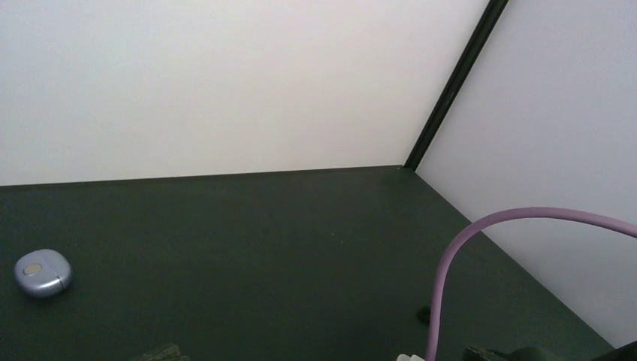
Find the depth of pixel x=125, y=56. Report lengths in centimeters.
Close to 47.0 cm.
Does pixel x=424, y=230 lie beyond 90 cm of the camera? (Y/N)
N
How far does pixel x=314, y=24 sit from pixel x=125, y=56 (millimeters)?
Roughly 311 mm in a straight line.
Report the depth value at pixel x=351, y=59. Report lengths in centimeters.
66.6 cm, roughly.
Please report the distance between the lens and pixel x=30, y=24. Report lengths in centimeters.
About 40.1 cm.
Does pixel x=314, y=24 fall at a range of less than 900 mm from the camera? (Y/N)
Y
